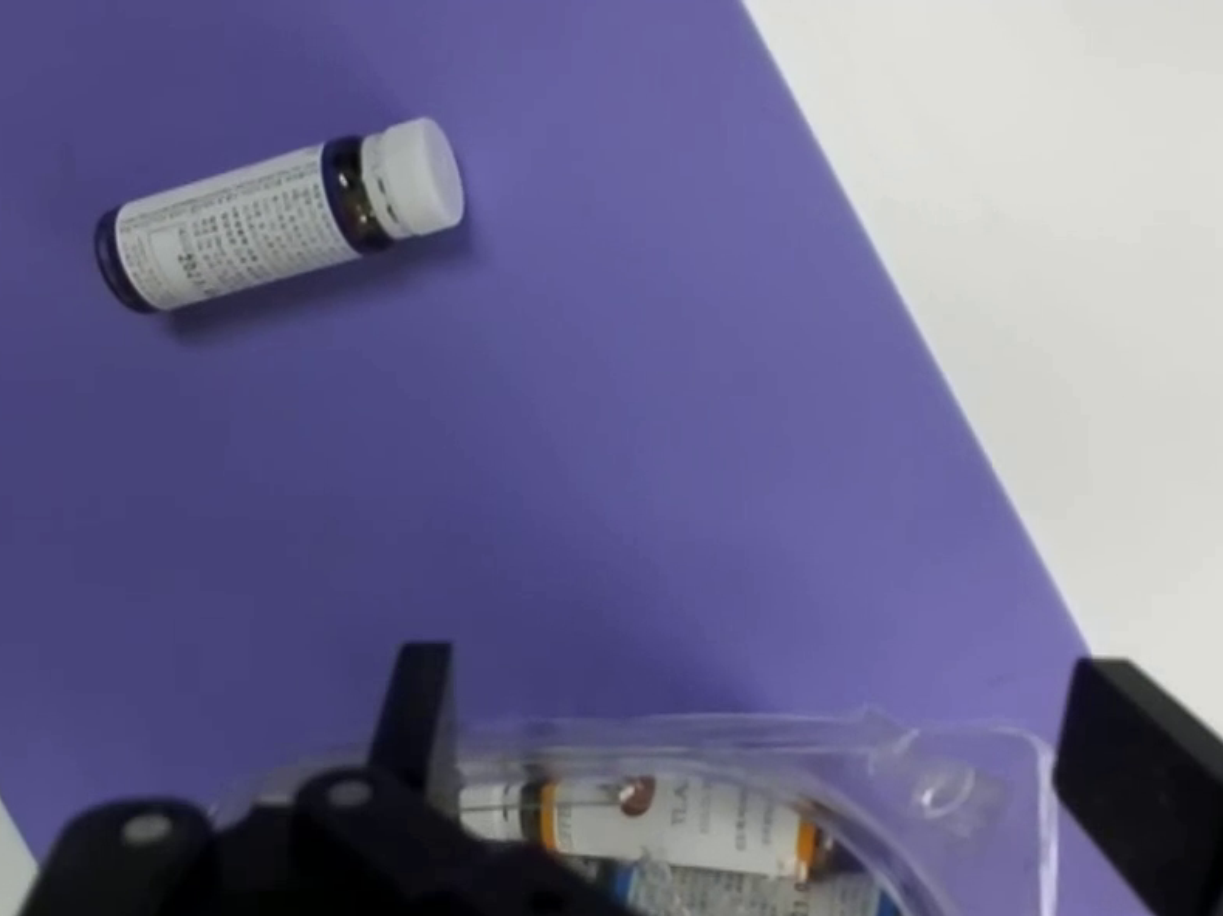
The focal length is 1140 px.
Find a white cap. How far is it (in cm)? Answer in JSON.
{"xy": [404, 157], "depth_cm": 22.8}
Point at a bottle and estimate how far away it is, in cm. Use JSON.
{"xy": [308, 211], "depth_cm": 23.3}
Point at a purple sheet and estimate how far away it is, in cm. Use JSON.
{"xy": [570, 443], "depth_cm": 25.3}
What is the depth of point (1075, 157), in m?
0.218
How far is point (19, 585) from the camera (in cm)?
29.8
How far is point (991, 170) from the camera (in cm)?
22.2
